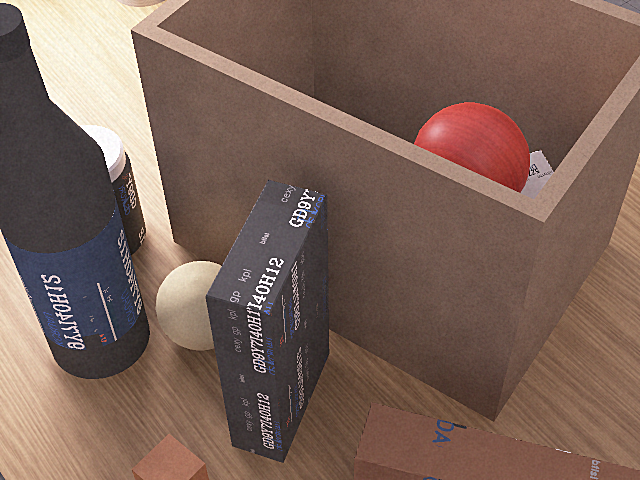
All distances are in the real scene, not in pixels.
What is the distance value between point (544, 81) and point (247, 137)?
0.229 meters

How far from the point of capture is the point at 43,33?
3.233 feet

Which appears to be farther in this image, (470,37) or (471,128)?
(470,37)

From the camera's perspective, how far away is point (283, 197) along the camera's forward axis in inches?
23.37

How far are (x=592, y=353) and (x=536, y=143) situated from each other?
167mm

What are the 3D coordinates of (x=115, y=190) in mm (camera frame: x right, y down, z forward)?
(-155, -37, 732)

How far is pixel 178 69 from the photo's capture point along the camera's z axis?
635 mm

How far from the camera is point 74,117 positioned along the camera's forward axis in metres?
0.905

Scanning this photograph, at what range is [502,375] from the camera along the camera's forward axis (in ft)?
2.130

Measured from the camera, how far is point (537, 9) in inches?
26.43

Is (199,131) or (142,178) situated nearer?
(199,131)

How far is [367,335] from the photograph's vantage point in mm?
720

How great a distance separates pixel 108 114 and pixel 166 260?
19.0cm

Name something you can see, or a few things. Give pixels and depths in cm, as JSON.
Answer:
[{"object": "bottle", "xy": [64, 222], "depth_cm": 59.0}, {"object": "box", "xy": [272, 318], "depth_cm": 54.7}]

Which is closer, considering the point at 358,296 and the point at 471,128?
the point at 471,128

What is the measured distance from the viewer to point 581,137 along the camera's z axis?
0.567 metres

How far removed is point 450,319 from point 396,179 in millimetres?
117

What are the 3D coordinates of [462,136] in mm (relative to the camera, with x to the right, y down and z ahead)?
(92, -67, 625)
